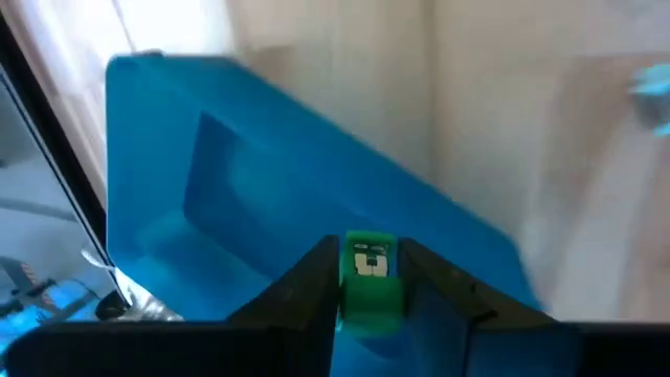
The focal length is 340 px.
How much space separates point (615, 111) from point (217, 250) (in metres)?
0.30

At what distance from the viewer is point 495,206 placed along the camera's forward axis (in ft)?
0.64

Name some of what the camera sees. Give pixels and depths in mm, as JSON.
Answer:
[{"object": "small green stapler", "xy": [369, 276], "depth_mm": 94}]

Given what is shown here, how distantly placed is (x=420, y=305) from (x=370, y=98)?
0.449ft

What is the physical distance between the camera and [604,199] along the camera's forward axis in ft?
0.56

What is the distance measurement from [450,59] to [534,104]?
0.05 meters

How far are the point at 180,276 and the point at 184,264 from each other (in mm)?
12

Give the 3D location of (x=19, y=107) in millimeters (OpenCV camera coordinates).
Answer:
(-288, -76, 303)

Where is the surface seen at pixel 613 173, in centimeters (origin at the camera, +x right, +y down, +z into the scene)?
(13.5, -0.9, 16.3)

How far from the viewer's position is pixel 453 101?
0.18m

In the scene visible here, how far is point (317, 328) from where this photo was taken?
0.218ft

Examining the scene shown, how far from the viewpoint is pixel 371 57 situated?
0.599ft

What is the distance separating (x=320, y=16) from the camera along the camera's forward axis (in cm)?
18.3

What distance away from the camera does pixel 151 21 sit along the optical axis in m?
0.23

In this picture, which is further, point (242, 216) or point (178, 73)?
point (242, 216)

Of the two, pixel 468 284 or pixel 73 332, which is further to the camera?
pixel 468 284

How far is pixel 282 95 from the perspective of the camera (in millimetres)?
207
